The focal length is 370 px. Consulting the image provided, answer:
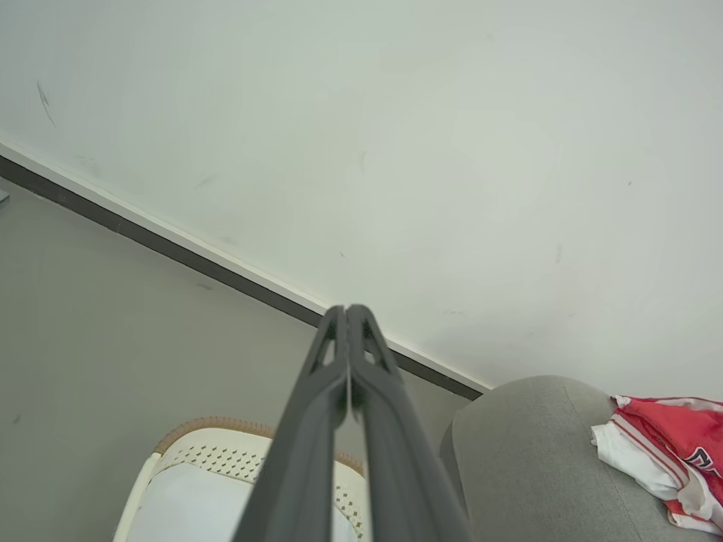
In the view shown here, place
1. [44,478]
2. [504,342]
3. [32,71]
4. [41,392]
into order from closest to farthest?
[44,478] → [41,392] → [32,71] → [504,342]

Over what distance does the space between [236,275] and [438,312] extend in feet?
1.46

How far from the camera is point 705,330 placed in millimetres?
875

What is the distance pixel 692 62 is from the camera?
0.55 meters

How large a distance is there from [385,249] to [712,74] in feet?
1.85

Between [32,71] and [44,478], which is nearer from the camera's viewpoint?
[44,478]

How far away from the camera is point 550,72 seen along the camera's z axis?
558mm

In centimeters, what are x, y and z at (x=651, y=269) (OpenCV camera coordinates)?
(59.0, -0.2, 76.9)

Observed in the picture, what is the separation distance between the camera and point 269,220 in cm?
68.4

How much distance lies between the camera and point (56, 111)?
0.56 meters

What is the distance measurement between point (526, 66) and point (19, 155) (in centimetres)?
82.5

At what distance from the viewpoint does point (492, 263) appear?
2.471 ft

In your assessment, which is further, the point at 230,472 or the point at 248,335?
the point at 248,335

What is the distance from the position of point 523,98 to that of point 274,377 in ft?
2.05

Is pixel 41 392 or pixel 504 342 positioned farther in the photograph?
pixel 504 342

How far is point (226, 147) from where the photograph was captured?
0.60 meters

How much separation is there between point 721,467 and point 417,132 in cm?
60.7

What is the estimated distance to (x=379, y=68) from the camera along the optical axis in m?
0.55

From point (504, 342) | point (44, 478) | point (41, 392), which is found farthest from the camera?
point (504, 342)

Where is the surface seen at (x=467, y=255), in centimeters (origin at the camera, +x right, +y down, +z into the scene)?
(20.7, -3.0, 74.1)

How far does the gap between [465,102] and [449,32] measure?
0.10 metres

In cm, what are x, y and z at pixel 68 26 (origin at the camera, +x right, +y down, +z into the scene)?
(-41.7, -35.0, 49.2)

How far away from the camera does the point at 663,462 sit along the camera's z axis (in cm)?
47.7
